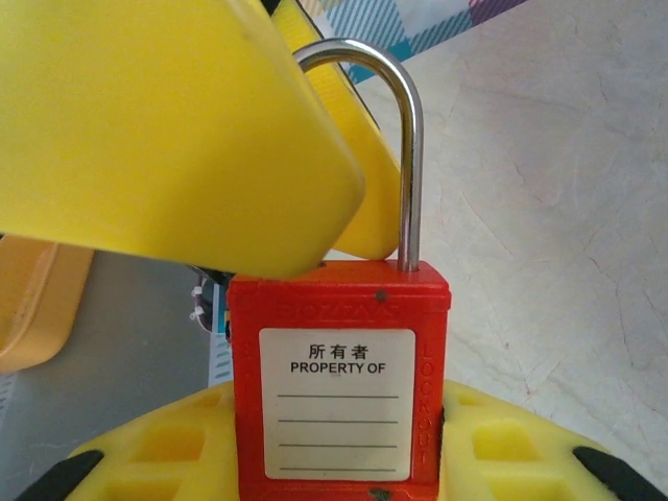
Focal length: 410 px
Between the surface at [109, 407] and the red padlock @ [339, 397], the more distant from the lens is the surface at [109, 407].
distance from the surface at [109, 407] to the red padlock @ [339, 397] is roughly 48.2 cm
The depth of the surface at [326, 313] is 7.4 cm.
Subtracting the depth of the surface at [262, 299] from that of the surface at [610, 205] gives 25.2 cm.
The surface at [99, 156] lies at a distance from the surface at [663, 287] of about 35.6 cm.
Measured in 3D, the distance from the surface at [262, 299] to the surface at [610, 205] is 35.0 cm.
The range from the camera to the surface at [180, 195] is 3.9 cm.
